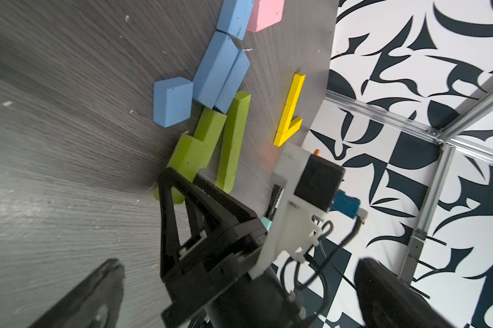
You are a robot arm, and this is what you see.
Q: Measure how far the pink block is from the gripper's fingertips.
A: Measured at the fingertips, my distance to the pink block is 23.8 cm.
